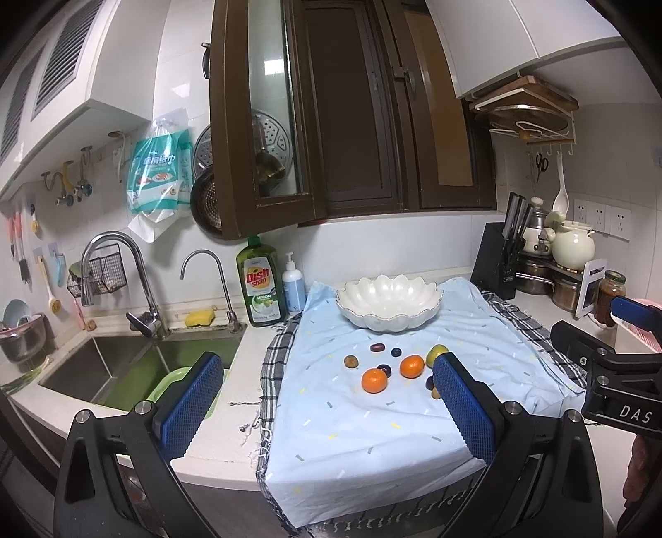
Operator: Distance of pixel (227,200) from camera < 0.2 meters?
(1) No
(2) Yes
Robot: 1
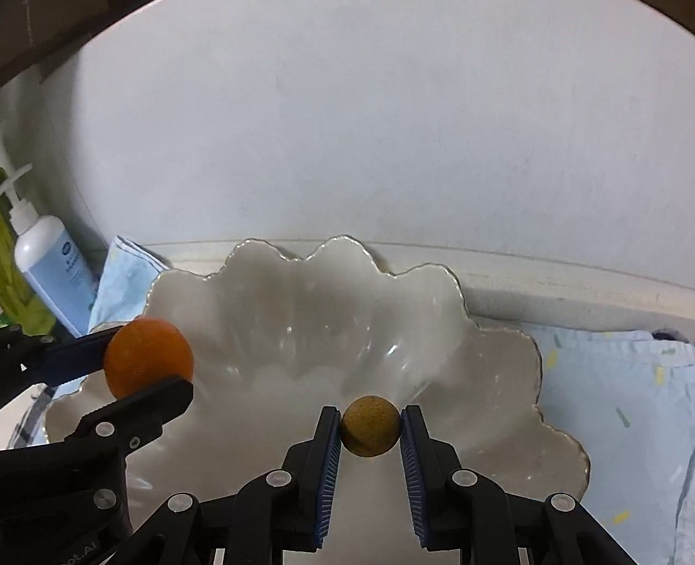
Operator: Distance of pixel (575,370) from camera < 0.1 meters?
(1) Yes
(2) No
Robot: 2
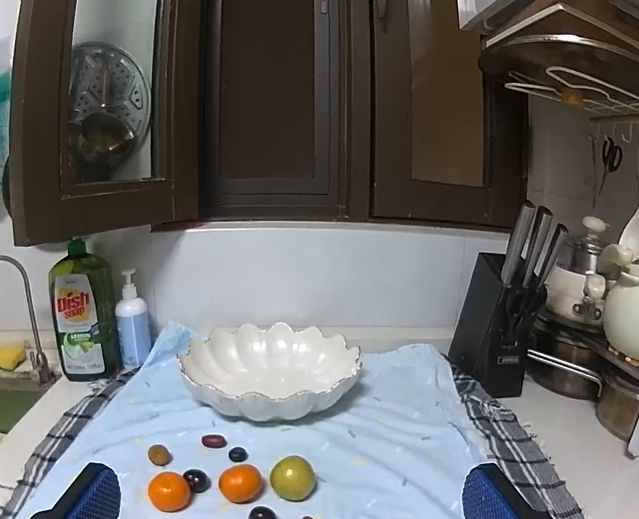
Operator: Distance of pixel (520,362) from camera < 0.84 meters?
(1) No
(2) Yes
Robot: 2
